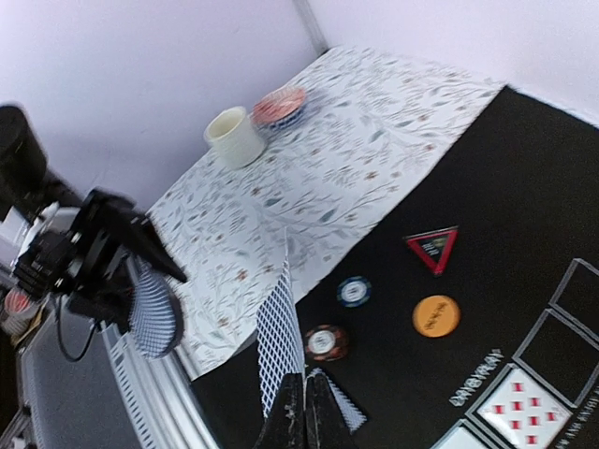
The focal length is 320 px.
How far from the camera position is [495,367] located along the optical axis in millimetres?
270

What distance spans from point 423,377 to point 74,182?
767mm

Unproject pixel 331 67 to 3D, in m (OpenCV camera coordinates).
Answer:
(0.074, -0.378, 0.714)

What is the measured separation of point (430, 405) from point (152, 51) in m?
0.79

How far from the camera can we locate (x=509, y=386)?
9.87 inches

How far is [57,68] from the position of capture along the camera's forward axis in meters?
0.47

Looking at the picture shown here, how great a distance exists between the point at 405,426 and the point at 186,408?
0.975 ft

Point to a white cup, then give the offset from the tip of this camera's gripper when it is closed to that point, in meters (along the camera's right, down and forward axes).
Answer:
[234,137], offset (-0.125, -0.211, 0.473)

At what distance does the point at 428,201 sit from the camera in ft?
1.36

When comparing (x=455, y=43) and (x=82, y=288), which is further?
(x=455, y=43)

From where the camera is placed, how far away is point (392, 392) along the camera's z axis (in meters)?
0.30

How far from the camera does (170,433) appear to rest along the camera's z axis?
0.37 metres

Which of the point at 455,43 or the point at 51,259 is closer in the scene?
the point at 51,259

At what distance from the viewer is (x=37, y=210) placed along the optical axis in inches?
8.12

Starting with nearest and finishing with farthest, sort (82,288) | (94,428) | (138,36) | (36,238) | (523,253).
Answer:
(36,238)
(82,288)
(523,253)
(94,428)
(138,36)

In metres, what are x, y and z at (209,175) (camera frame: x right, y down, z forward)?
(-0.198, -0.102, 0.660)

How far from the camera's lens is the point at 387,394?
30.3 centimetres

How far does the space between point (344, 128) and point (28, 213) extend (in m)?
0.51
